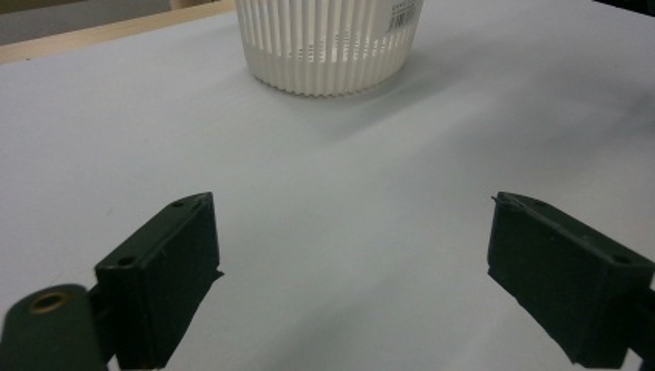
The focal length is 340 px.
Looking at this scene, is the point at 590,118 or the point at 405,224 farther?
the point at 590,118

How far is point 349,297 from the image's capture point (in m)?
0.154

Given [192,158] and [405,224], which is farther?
[192,158]

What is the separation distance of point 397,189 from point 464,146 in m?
0.068

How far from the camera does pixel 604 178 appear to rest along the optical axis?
0.713 ft

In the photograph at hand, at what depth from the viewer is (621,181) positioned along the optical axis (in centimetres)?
21.6

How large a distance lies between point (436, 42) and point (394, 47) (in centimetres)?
12.9

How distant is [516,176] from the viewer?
214 millimetres

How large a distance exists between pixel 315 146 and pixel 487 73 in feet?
0.625

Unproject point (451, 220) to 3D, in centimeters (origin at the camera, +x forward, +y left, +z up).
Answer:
(18.8, -7.0, -1.9)

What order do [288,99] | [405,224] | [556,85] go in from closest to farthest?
[405,224]
[288,99]
[556,85]

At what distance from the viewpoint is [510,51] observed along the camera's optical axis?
339 millimetres

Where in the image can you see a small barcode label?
(402, 13)

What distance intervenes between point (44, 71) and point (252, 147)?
0.201 metres

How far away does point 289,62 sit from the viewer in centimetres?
24.3

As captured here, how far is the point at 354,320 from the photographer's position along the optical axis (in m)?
0.147

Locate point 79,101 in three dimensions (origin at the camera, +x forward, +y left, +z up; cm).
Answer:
(24.8, 18.5, 6.3)

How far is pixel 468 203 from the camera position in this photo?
0.197 m

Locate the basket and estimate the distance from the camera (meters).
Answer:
[328,42], 0.229 meters
